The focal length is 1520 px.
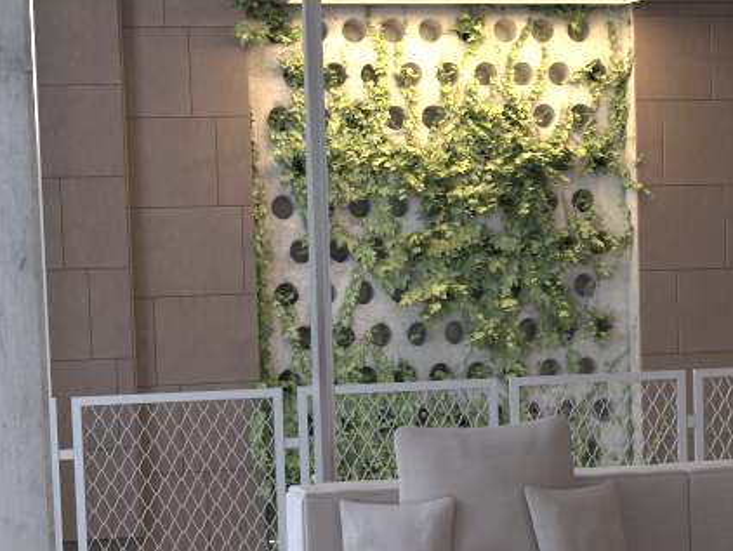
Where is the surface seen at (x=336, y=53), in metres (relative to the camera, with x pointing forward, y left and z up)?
(9.00, 0.18, 1.28)

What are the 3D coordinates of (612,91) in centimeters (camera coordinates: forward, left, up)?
(934, -148, 110)

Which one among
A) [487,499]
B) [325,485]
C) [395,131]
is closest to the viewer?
[487,499]

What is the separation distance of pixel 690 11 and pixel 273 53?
98.5 inches

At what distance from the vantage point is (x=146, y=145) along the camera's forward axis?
8.63 meters

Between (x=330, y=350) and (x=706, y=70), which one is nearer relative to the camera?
(x=330, y=350)

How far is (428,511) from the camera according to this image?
443cm

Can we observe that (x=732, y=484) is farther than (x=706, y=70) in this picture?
No

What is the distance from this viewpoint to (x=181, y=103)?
28.5ft

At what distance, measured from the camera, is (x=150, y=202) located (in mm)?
8624

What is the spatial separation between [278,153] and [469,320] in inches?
59.3

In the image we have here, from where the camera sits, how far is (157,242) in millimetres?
8628

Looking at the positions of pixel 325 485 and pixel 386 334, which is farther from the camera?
pixel 386 334

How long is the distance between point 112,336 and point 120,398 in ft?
6.50

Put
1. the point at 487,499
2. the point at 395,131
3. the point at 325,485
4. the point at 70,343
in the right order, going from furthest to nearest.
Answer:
the point at 395,131, the point at 70,343, the point at 325,485, the point at 487,499

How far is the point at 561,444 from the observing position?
15.1 feet

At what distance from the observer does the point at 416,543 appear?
441 centimetres

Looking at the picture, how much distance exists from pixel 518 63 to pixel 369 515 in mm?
5259

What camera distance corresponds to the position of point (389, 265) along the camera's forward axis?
8.92 m

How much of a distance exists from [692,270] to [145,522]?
11.8 feet

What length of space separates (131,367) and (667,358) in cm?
321

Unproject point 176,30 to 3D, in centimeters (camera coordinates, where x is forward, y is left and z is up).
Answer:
(869, 107, 137)

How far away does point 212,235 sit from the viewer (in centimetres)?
870
